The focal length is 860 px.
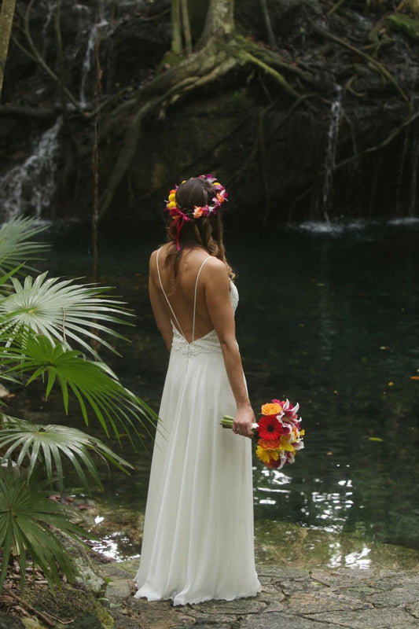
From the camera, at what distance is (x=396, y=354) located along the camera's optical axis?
8.74 m

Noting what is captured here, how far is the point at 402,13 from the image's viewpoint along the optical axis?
698 inches

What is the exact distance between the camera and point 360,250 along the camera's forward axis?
46.0 ft

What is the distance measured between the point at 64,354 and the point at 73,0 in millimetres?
16047

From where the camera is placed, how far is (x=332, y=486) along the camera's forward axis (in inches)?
231

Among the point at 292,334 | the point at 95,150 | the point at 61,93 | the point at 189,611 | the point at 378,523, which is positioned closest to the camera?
the point at 189,611

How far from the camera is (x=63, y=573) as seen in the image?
3381 millimetres

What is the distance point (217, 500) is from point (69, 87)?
14464mm

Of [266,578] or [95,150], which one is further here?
[95,150]

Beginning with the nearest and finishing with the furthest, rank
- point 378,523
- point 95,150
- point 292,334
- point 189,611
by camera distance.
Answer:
point 189,611 < point 378,523 < point 95,150 < point 292,334

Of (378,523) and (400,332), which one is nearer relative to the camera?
(378,523)

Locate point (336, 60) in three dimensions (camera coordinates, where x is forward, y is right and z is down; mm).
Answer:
(16188, 2400, -4777)

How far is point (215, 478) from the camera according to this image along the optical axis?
392 cm

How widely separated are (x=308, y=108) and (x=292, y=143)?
0.70 meters

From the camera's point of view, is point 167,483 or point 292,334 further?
point 292,334

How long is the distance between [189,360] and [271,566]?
1.29 m

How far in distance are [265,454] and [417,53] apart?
49.5 ft

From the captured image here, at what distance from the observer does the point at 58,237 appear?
1441 cm

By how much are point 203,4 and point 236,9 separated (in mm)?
708

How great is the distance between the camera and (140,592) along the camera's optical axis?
3.90m

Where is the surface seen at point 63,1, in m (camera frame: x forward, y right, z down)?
(17.36, -2.95, -6.33)

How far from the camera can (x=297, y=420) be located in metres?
3.82

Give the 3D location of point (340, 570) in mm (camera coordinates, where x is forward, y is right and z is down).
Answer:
(4398, 672, 1310)
